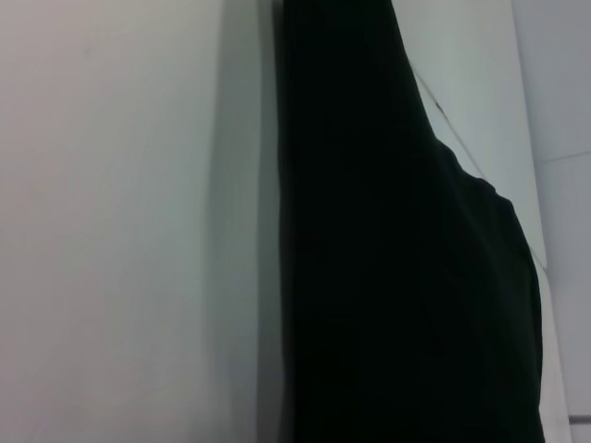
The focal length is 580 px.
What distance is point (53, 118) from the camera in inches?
5.82

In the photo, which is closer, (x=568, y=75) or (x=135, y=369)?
(x=135, y=369)

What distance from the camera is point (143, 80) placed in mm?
180

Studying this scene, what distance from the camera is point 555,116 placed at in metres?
0.913

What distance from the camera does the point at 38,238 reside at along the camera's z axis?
13.8cm

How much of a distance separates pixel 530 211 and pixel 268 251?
662mm

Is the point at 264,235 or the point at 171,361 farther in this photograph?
the point at 264,235

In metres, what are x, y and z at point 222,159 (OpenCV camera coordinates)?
(-0.026, -0.022, 0.207)

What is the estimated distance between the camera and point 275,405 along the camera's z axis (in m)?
0.207

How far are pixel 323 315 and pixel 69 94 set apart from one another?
0.120 metres

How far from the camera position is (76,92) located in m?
0.156

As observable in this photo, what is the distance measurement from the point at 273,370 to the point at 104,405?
3.02 inches

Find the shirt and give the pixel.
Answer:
[393, 275]

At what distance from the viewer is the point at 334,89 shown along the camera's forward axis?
249 millimetres

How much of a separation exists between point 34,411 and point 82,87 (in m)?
0.083

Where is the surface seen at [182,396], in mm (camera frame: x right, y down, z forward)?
(-32, 50, 168)

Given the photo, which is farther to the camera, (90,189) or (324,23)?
(324,23)

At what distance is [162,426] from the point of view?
159mm
